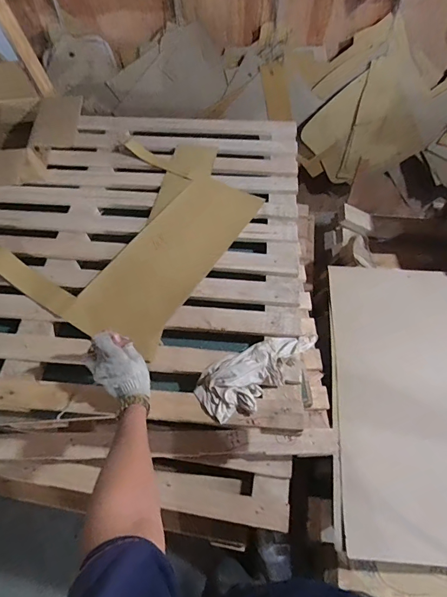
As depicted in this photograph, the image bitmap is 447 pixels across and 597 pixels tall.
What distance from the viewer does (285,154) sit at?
1.029 m

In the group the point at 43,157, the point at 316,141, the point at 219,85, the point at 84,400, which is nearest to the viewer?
the point at 84,400

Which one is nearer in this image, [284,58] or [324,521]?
[324,521]

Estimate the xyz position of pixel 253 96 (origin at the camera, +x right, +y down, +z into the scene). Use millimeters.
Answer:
(122, -821, 1475)

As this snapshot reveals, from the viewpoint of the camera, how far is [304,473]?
2.878 feet

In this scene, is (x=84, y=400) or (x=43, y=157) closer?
(x=84, y=400)

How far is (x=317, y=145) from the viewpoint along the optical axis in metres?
1.616

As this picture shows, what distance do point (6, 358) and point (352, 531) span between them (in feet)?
2.534

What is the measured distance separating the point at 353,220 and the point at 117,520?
3.755ft

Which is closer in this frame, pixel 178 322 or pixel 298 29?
pixel 178 322

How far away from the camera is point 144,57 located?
1401mm

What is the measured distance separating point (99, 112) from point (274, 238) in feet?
3.713

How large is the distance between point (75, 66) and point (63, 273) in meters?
1.023

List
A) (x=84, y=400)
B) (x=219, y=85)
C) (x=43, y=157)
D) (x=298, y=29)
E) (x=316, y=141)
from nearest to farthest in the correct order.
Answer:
(x=84, y=400) < (x=43, y=157) < (x=298, y=29) < (x=219, y=85) < (x=316, y=141)

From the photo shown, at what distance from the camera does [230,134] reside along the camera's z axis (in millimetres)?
1153

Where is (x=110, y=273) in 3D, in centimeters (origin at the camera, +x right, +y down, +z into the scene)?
(-25.8, -5.7, 82.4)

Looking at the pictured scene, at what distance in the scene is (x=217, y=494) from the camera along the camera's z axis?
759 mm

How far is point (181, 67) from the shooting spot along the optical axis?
4.639 ft

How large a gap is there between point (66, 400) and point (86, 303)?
0.689 ft

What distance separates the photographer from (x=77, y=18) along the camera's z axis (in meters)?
1.322

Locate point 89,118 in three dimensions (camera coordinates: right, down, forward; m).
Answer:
(-0.395, -0.528, 1.064)

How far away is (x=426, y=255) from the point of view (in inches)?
47.59

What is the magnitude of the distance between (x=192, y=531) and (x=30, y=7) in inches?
69.18
